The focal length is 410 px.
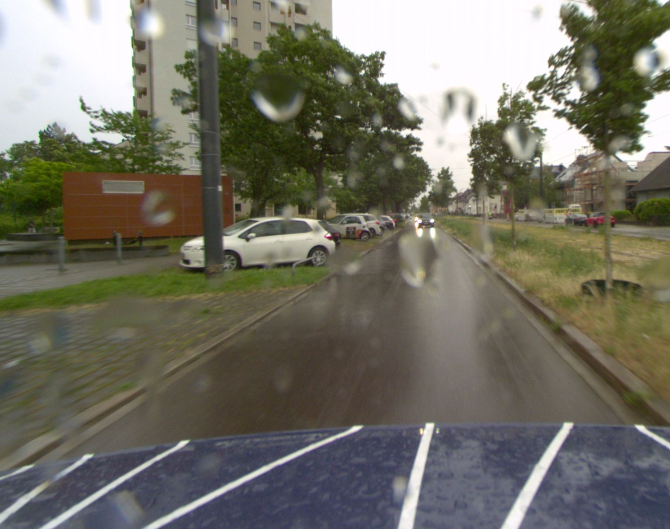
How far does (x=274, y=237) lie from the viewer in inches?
520

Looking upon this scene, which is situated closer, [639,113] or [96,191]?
[639,113]

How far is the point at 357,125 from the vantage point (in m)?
18.2

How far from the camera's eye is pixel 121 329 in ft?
23.4

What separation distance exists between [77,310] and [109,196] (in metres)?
17.4

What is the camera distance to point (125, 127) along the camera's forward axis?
2756 cm

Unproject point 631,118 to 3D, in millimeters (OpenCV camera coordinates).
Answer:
(4249, -2075, 4903)

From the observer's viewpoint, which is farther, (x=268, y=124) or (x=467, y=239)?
(x=467, y=239)

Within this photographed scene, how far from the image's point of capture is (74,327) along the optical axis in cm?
746

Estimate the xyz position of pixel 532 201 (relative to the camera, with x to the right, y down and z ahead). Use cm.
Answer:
(3750, -1152, 7054)

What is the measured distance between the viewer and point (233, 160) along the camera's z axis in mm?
25110

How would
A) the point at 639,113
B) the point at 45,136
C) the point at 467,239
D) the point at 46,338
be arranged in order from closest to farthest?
the point at 639,113, the point at 46,338, the point at 467,239, the point at 45,136

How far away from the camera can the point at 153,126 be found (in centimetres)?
3006

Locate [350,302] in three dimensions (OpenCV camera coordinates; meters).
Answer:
(0.41, 0.73, 8.23)

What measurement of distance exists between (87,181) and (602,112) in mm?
24314

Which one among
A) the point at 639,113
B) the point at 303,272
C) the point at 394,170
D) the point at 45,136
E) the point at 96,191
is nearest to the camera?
the point at 639,113

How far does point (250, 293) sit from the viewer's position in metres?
9.44

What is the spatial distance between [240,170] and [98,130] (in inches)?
362

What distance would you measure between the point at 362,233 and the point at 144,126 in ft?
47.8

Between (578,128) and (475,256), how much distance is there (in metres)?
8.06

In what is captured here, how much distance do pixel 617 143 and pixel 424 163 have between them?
3938 cm

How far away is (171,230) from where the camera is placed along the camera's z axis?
24.9 meters

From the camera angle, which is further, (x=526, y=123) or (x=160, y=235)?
(x=160, y=235)
